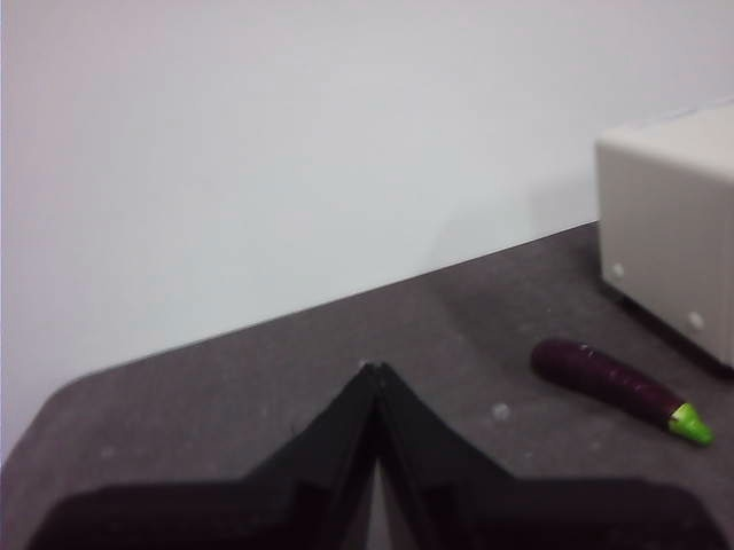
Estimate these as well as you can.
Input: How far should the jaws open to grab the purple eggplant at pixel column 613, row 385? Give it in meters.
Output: 0.038 m
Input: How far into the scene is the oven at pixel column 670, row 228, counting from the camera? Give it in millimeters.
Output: 462 mm
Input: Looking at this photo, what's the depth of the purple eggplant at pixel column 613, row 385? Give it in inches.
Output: 17.8 in
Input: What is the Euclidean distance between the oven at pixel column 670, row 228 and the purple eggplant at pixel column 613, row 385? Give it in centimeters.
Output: 14.8 cm
